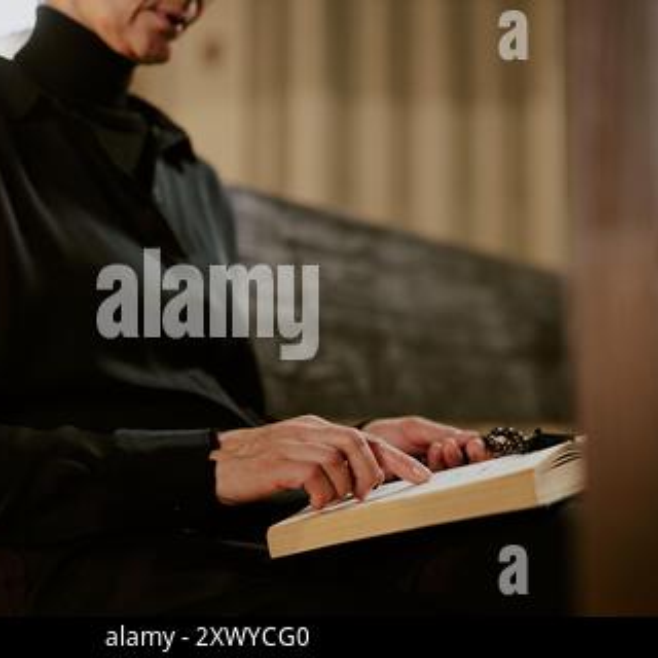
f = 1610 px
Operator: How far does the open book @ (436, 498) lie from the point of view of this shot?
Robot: About 114.2 centimetres.
